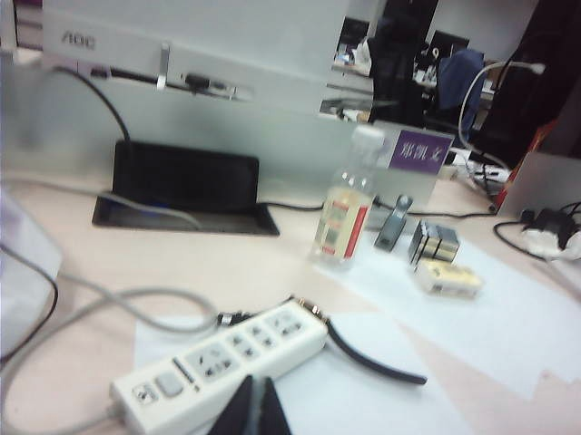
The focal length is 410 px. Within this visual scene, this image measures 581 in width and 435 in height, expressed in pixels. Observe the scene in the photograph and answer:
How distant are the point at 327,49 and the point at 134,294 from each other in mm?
596

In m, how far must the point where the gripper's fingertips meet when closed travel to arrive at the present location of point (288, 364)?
0.306

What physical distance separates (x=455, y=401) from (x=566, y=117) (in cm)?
79.7

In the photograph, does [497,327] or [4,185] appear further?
[4,185]

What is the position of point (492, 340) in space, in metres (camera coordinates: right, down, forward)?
(0.245, 0.154, 0.523)

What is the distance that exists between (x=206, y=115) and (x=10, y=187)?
11.77 inches

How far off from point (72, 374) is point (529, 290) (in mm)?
650

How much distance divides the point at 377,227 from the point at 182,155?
36.3cm

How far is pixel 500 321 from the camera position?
56.7 centimetres

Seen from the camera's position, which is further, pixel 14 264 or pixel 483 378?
pixel 483 378

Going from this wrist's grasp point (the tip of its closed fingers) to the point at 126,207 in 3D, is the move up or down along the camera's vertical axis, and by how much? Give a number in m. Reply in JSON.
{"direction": "up", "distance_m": 0.054}

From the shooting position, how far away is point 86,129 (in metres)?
0.625

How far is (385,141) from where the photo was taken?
77.8 cm

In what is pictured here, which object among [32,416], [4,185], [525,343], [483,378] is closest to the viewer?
[32,416]

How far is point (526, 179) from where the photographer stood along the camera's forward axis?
95.1 cm

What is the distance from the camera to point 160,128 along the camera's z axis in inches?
25.80

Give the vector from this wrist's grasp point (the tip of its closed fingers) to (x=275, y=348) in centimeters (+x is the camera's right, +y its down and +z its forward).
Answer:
(-1.1, 8.0, 27.9)

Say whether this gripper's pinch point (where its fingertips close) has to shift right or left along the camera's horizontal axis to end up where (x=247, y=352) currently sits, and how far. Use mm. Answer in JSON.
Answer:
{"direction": "left", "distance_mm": 35}

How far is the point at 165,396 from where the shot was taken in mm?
304

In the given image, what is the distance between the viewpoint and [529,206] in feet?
3.247

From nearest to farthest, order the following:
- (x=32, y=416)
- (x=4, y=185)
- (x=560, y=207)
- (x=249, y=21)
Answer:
(x=32, y=416), (x=4, y=185), (x=249, y=21), (x=560, y=207)

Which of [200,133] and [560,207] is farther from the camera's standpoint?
[560,207]

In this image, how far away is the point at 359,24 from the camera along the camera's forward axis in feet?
18.006

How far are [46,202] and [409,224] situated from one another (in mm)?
610

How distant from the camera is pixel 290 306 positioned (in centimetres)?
43.2

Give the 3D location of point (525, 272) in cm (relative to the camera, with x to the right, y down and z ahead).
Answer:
(39.9, 9.5, 72.8)

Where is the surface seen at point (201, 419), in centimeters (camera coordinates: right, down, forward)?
(-7.4, 15.3, 31.6)
